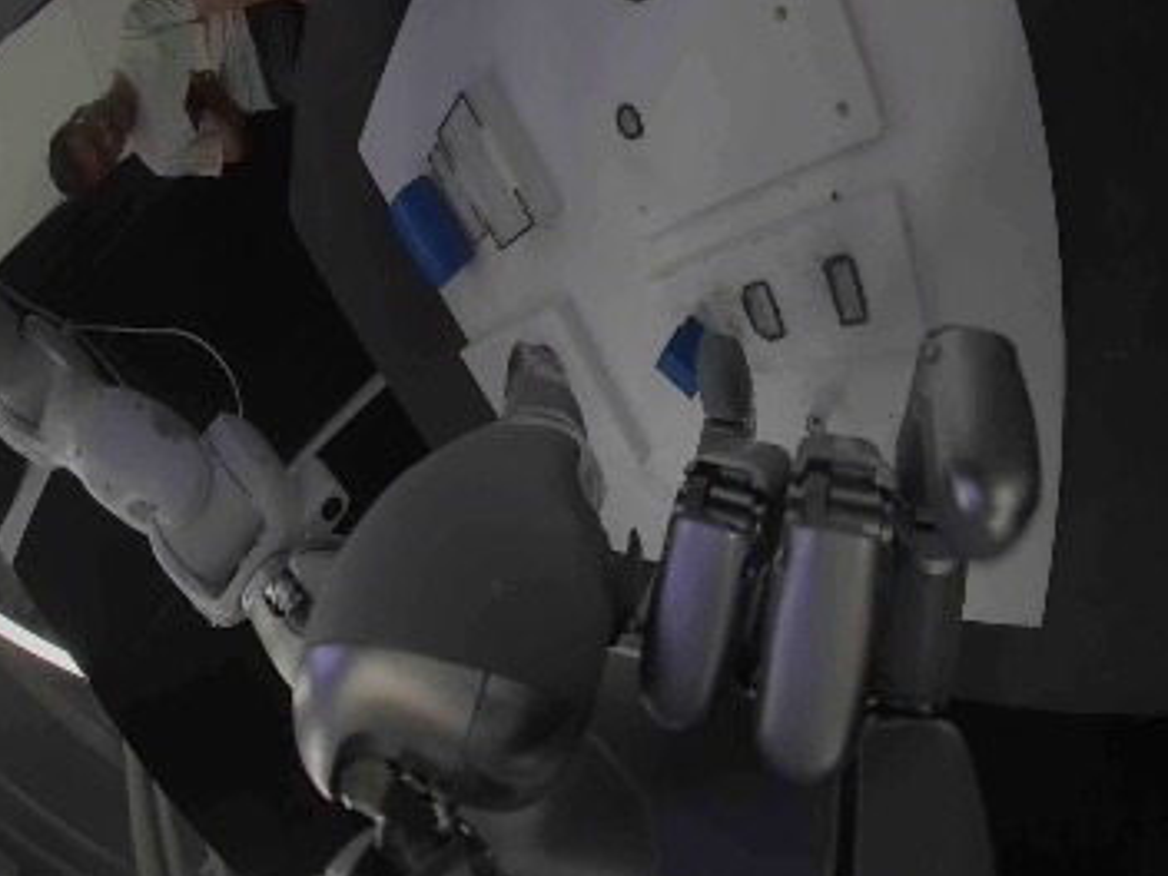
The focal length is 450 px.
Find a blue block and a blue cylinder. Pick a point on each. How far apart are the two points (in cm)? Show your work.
Blue block: pixel (678, 360), depth: about 18.6 cm
Blue cylinder: pixel (423, 217), depth: about 25.9 cm
Difference in the image plane: about 16.3 cm
Depth difference = 25.9 - 18.6 = 7.3 cm
Total distance = sqrt(difference in the image plane^2 + depth difference^2) = sqrt(16.3^2 + 7.3^2) = 17.9 cm
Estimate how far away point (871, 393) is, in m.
0.171
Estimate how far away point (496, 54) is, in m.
0.189
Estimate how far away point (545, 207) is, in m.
0.214
